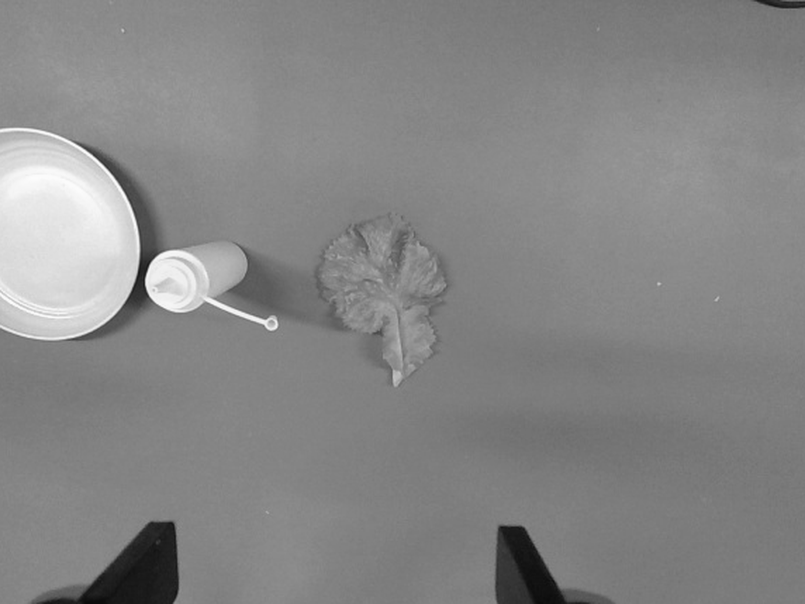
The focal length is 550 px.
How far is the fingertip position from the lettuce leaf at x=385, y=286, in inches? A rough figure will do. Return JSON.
{"estimate_in": 15}
